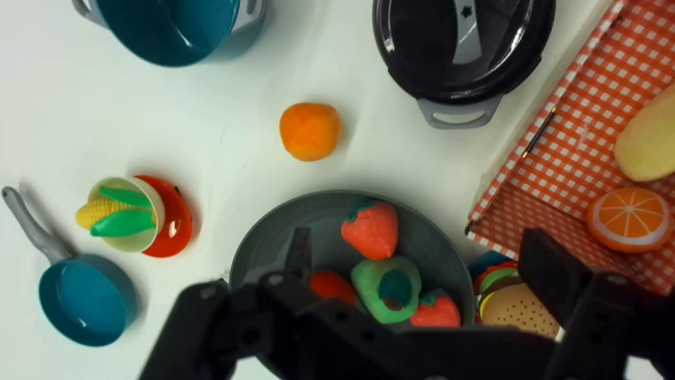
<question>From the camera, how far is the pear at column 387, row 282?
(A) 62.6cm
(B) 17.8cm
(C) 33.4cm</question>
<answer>C</answer>
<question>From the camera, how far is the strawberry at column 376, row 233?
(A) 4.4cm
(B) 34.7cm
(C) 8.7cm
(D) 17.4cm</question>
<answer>B</answer>
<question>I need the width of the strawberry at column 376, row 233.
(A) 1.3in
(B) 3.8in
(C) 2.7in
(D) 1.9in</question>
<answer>D</answer>
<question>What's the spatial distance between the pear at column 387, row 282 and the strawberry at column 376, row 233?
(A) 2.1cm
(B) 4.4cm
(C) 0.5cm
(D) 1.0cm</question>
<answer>B</answer>
